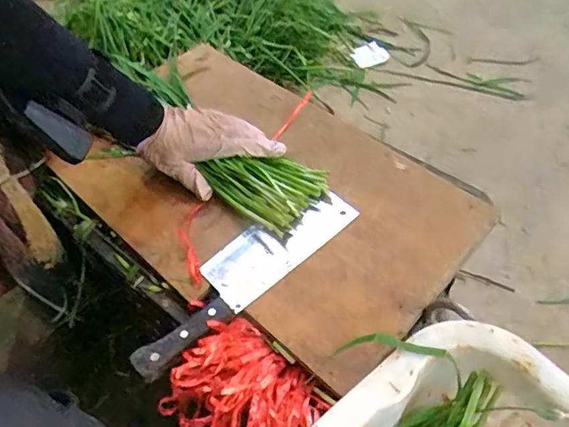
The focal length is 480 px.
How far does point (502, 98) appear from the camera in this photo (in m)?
1.014

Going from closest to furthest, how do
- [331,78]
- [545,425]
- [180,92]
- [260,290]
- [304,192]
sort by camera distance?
[545,425] → [260,290] → [304,192] → [180,92] → [331,78]

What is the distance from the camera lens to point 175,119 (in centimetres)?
53.3

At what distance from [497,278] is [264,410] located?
545 mm

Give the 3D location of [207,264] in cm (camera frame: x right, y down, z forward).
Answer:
(-7.8, 5.2, 48.6)

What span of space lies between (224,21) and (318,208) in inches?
28.20

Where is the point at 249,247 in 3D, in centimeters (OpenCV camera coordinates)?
(-3.7, 3.6, 50.0)

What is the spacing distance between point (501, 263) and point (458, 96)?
0.397 m

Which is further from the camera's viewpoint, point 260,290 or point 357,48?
point 357,48

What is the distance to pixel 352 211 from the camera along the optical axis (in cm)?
52.0

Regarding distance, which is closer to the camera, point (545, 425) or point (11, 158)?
point (545, 425)

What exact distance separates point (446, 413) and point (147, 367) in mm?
258

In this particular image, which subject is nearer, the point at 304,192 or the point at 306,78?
the point at 304,192

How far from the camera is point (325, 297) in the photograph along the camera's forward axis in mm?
463

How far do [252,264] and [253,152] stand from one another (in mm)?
134

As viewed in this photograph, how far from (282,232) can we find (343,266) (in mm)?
73

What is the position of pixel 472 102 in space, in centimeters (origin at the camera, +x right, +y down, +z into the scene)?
(40.8, -24.1, 104.2)

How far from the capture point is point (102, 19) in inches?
37.96

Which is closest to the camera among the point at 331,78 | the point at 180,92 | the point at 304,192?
the point at 304,192

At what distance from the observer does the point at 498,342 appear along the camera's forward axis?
1.197 ft

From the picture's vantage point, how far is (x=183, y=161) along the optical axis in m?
0.523

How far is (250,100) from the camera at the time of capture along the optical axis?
64.9 cm

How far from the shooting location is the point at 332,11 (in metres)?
1.279
